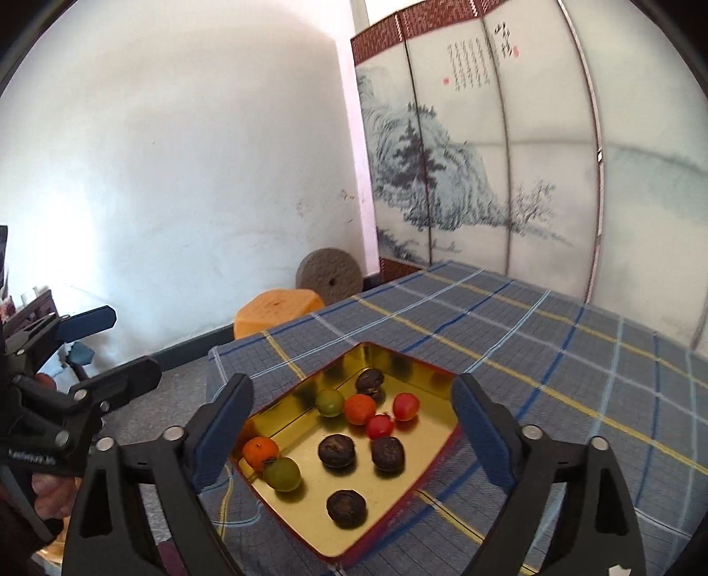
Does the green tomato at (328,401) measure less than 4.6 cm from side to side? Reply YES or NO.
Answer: YES
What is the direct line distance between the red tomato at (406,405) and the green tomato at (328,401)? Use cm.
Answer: 9.2 cm
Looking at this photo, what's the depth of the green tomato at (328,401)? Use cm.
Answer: 30.5 cm
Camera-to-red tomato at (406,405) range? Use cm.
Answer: 28.8 cm
